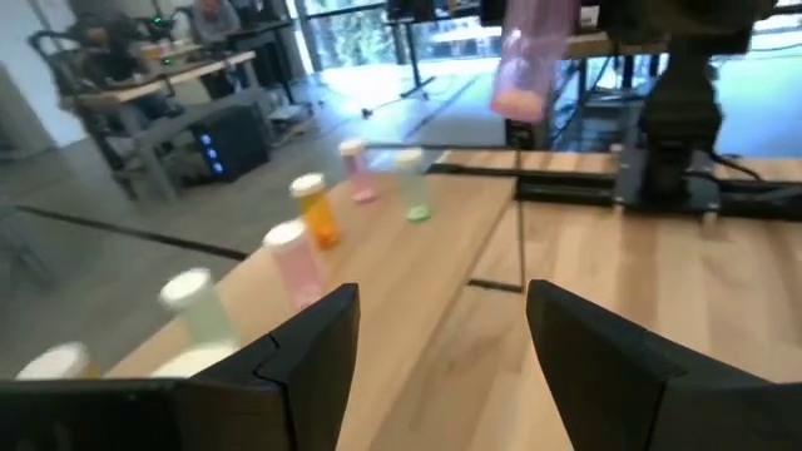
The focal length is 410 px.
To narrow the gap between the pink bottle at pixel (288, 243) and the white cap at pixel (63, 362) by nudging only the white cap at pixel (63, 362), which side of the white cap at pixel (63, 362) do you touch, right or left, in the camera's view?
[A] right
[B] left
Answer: B
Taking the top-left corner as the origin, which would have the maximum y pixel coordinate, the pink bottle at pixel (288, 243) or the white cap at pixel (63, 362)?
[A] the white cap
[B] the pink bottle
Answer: A
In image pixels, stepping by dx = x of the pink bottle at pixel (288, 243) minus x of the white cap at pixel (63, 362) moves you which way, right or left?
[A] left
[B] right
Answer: B
